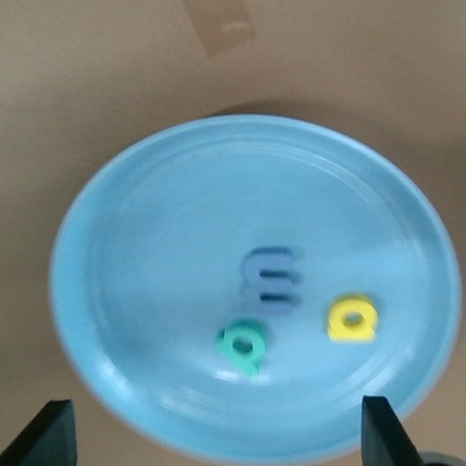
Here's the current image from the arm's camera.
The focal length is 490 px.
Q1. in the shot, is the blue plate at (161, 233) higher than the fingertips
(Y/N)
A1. Y.

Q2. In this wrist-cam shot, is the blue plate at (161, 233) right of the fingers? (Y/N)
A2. N.

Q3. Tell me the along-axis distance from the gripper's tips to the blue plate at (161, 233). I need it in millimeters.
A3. ~84 millimeters.

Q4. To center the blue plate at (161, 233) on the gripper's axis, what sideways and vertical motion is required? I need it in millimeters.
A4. Left: 35 millimeters and up: 51 millimeters.

